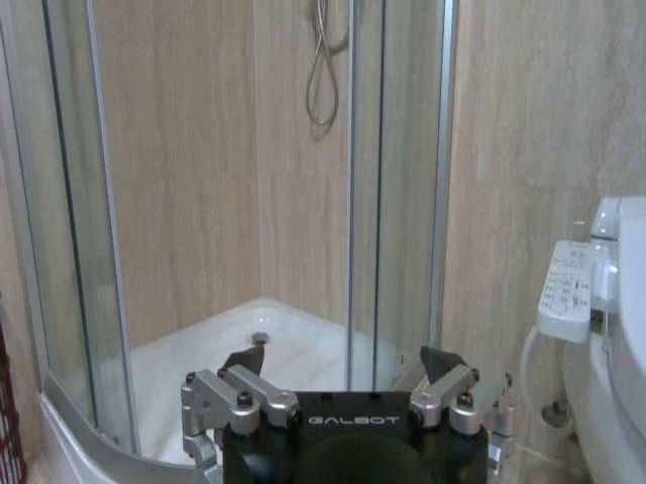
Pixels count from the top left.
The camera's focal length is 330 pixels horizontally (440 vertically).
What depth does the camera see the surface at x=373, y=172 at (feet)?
2.2 feet
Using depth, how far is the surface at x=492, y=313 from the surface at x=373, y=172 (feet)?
1.6 feet
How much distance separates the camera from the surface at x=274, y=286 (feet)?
4.4 feet
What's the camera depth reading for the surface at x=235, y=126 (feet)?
4.1 feet
